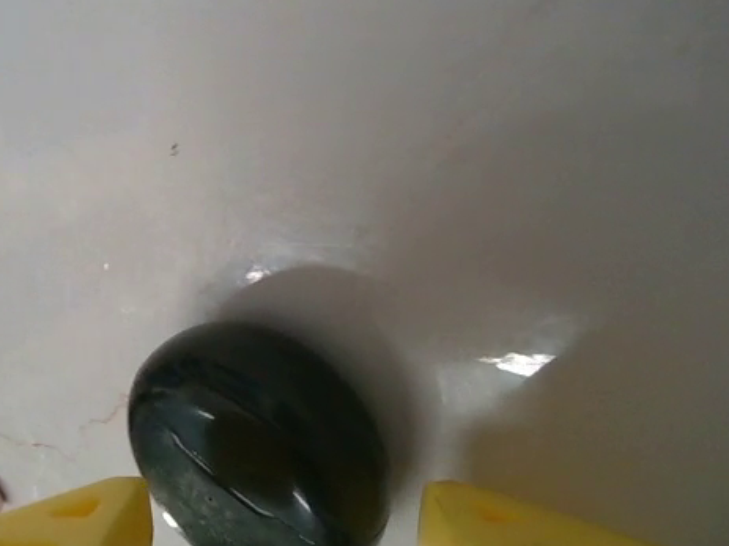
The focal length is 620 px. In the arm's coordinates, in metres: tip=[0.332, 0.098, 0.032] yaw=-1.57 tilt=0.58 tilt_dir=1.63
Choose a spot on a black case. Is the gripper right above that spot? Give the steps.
Black case: at (259, 453)
Where the gripper would land: (285, 507)
Offset right in the image ~ -0.004 m
Offset up in the image ~ 0.010 m
Image right, in the arm's axes = (cos(yaw), sin(yaw)) = (cos(-1.57), sin(-1.57)) = (0.001, -1.000)
Image up, in the arm's axes = (-sin(yaw), cos(yaw)) = (1.000, 0.001)
Move = offset right * image right + offset up * image up = -0.004 * (0.001, -1.000) + 0.010 * (1.000, 0.001) = (0.010, 0.004) m
New position = tip + move = (0.332, 0.098) + (0.010, 0.004) = (0.342, 0.102) m
Distance to move = sqrt(0.010**2 + 0.004**2) = 0.011 m
Lined up (within 0.02 m)? 0.011 < 0.02, so yes
